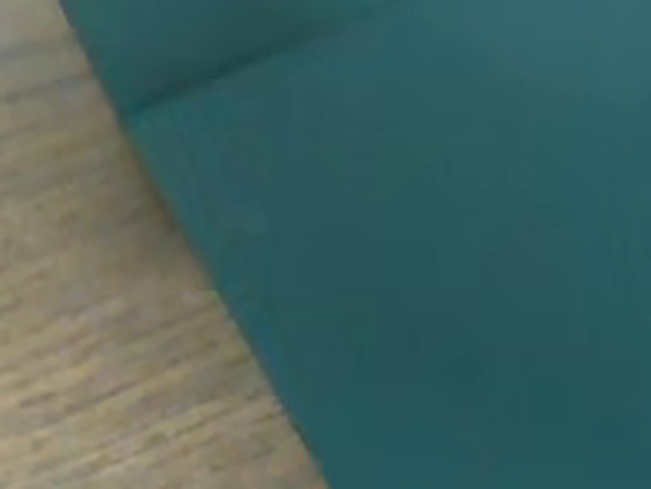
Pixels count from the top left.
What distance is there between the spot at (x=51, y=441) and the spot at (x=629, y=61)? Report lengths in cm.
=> Just about 18.2 centimetres.
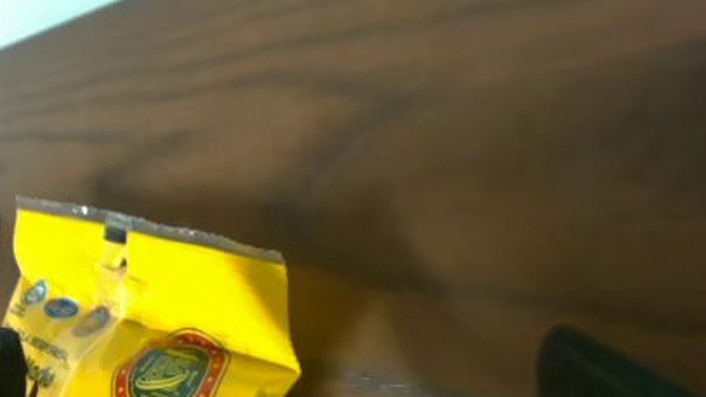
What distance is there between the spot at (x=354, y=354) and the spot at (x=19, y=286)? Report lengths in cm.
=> Just about 11.4 centimetres.
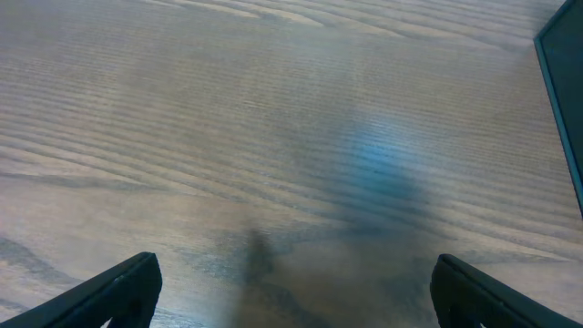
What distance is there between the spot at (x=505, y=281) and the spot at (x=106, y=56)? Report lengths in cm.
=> Just about 33.6 centimetres.
